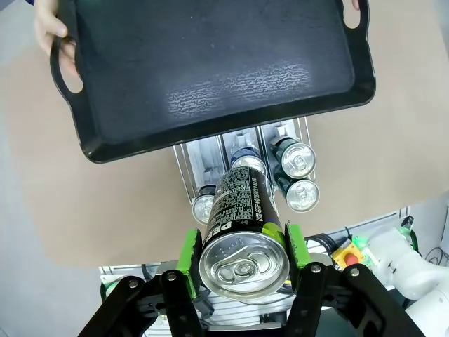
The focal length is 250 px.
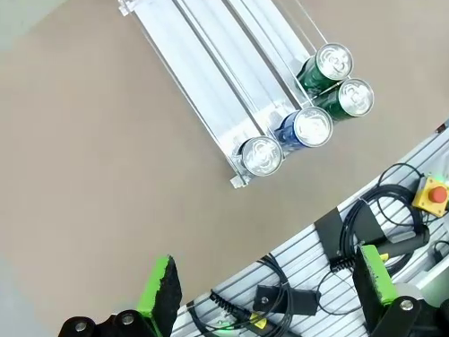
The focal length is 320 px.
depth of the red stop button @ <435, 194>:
601 mm.
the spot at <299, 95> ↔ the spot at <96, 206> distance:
401 mm.
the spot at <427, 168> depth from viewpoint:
702 mm.
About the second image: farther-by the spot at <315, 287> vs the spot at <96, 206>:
167 mm.
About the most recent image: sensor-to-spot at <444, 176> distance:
688 mm.
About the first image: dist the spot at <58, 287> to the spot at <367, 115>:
1791 mm.
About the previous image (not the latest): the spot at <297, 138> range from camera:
482 mm.
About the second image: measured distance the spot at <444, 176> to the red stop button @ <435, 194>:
132 mm.
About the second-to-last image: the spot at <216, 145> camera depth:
491 mm.
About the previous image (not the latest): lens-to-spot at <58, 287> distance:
1262 mm.
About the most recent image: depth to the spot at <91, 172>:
533 mm.
